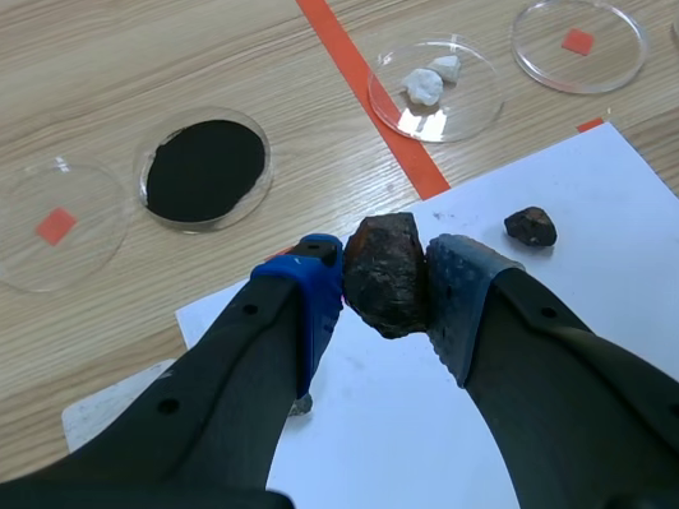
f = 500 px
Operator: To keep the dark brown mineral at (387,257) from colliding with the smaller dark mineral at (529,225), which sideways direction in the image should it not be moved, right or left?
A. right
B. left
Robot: A.
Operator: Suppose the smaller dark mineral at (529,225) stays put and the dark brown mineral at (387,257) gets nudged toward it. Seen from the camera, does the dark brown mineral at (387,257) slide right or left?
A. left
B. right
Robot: B.
